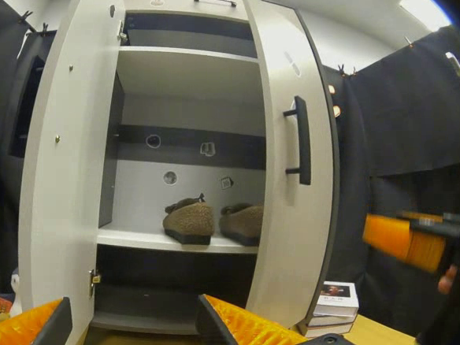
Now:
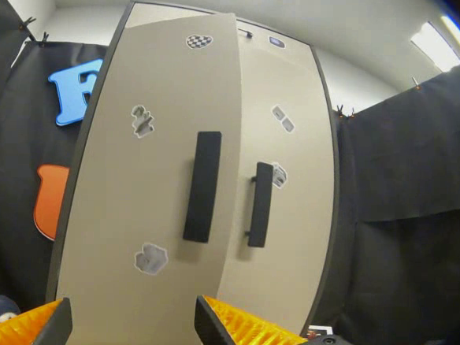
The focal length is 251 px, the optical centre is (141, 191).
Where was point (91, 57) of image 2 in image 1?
hidden
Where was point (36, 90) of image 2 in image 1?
hidden
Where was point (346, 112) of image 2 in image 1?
[347, 71]
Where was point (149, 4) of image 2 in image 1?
out of view
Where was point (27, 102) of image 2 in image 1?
hidden
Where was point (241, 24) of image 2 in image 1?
out of view
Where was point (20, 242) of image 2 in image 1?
hidden
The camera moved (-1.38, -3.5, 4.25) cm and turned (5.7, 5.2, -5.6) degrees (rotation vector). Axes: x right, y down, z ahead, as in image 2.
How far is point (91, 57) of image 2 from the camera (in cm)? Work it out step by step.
Match in image 1: hidden, so can't triangulate
Depth ≈ 96.8 cm
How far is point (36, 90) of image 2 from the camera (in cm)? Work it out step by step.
Match in image 1: hidden, so can't triangulate
Depth ≈ 90.8 cm
